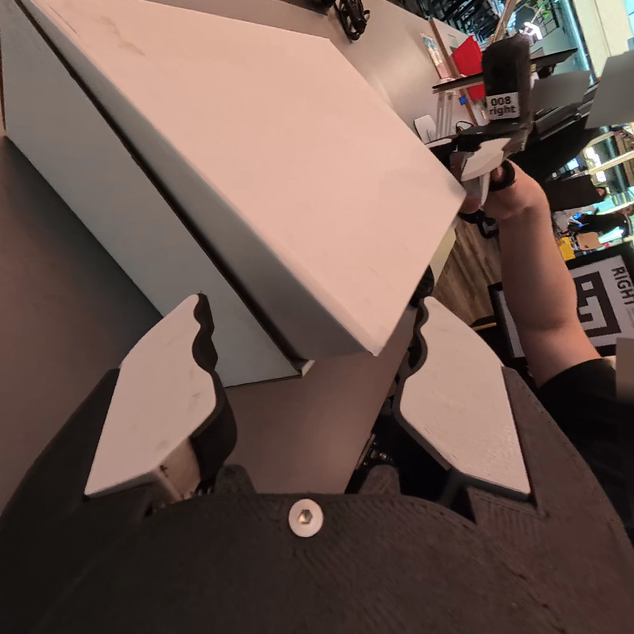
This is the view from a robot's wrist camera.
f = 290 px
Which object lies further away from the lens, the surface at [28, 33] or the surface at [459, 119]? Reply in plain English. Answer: The surface at [459, 119] is the farther one.
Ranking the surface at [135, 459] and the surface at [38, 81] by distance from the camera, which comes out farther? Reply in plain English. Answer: The surface at [38, 81], I'd say.
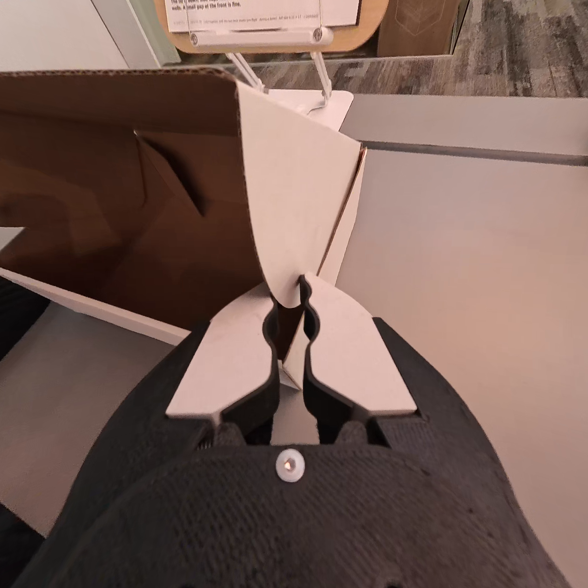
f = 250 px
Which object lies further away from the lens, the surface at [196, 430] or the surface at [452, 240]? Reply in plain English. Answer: The surface at [452, 240] is the farther one.
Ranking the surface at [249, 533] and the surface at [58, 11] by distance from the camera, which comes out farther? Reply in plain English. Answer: The surface at [58, 11], I'd say.
